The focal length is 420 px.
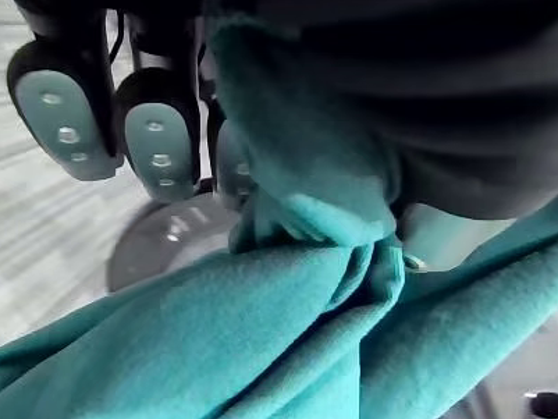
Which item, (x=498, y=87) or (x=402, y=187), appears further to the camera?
(x=402, y=187)

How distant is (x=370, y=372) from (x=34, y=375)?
74 mm

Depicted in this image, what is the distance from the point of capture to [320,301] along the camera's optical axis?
84 millimetres

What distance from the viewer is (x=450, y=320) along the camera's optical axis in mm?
97

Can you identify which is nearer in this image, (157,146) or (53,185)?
(157,146)

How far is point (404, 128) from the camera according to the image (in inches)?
2.61

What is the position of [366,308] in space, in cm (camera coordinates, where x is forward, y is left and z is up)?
(8.8, -1.8, -2.0)

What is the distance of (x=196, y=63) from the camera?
9.5cm

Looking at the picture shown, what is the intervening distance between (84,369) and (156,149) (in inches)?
2.02

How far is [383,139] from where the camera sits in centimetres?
7.3

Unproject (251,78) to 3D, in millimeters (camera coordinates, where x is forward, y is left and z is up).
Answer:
(73, 5, 23)

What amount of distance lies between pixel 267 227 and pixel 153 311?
3.0 cm

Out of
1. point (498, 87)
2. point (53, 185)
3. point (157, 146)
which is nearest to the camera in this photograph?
point (498, 87)

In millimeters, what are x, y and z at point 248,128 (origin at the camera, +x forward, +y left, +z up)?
(77, 6, 15)

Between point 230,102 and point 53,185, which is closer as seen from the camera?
point 230,102

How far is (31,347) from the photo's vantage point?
9.7 cm

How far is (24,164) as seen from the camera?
77.0 cm

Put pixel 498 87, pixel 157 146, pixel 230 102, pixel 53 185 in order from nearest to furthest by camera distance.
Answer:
pixel 498 87, pixel 230 102, pixel 157 146, pixel 53 185

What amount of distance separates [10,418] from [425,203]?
87mm

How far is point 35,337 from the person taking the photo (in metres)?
0.099

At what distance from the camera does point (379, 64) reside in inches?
2.35

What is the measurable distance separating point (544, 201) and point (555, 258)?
3.1cm
